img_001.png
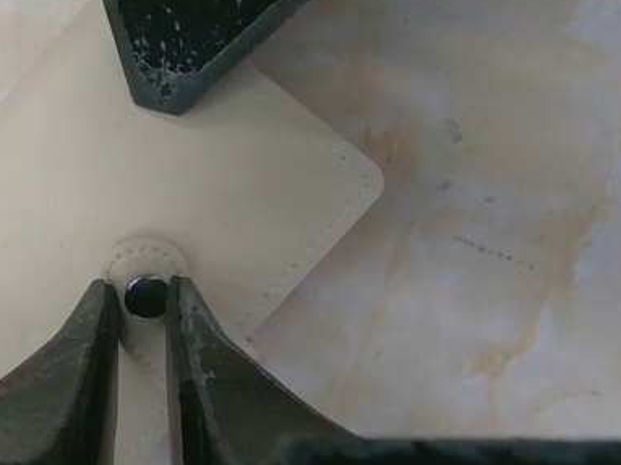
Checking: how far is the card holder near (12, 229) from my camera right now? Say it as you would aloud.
Fourteen centimetres
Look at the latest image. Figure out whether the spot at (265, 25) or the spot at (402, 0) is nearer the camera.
The spot at (265, 25)
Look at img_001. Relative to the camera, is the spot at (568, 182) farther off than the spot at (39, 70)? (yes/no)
Yes
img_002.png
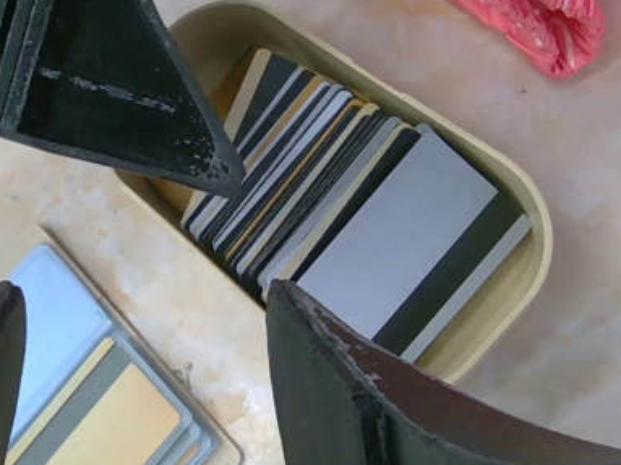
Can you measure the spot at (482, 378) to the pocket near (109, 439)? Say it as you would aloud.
Sixteen centimetres
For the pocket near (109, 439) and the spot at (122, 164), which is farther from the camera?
The pocket near (109, 439)
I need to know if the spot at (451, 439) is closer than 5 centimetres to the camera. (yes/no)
No
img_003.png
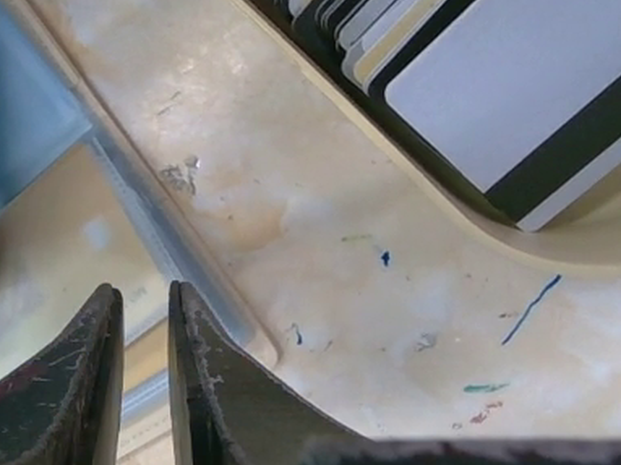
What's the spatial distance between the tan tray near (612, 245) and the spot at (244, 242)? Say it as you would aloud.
Nine centimetres
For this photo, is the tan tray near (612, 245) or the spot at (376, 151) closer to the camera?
The tan tray near (612, 245)
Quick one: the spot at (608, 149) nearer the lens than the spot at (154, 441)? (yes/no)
Yes
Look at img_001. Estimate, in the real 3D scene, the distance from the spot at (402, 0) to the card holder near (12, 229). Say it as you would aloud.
Ten centimetres
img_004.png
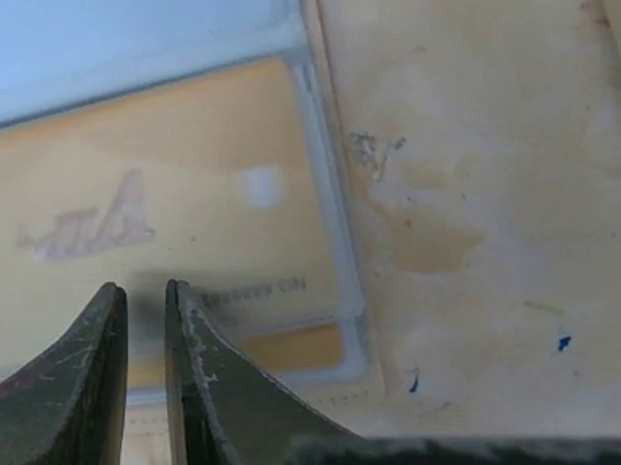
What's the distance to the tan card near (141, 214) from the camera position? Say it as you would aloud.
Fifteen centimetres
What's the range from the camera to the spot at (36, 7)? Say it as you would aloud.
Fourteen centimetres
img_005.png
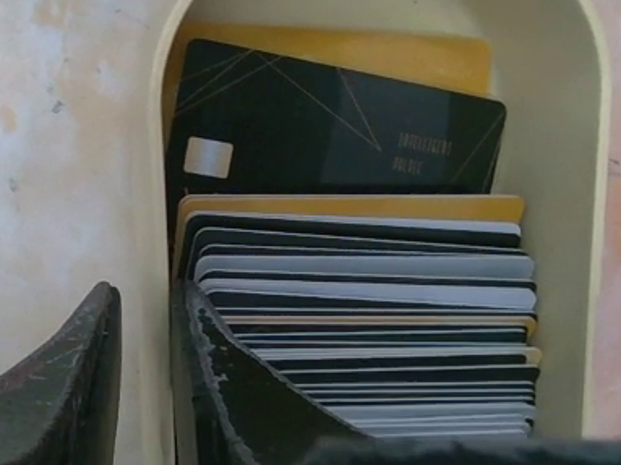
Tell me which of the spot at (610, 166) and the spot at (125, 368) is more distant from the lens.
The spot at (610, 166)
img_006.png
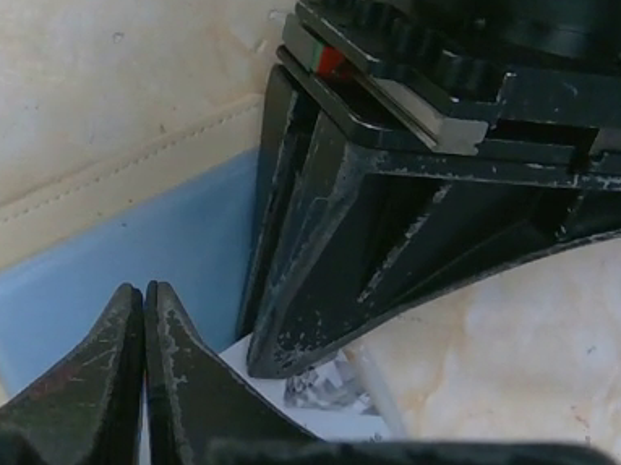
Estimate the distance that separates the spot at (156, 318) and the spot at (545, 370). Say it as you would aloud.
Eighteen centimetres
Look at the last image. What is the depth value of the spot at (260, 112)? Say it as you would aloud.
Twenty centimetres
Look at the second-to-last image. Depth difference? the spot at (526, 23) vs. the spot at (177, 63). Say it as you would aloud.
Three centimetres
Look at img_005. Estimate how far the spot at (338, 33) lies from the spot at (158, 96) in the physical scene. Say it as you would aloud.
Six centimetres
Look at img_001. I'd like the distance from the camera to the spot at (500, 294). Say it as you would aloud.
Nineteen centimetres
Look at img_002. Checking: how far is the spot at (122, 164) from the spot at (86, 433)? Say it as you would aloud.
Fourteen centimetres
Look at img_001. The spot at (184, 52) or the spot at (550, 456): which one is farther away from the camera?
The spot at (184, 52)
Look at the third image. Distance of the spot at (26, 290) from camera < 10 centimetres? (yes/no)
No
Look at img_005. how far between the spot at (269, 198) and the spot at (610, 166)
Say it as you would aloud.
Eleven centimetres
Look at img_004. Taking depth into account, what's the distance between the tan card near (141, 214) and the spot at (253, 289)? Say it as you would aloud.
Three centimetres
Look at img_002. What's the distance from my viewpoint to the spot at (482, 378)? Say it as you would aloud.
Twenty-nine centimetres
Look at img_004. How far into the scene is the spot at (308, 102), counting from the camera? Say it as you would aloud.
Fifteen centimetres
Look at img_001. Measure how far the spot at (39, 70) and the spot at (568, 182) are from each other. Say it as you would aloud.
Thirteen centimetres
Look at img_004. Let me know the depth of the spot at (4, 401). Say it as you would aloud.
Eight centimetres
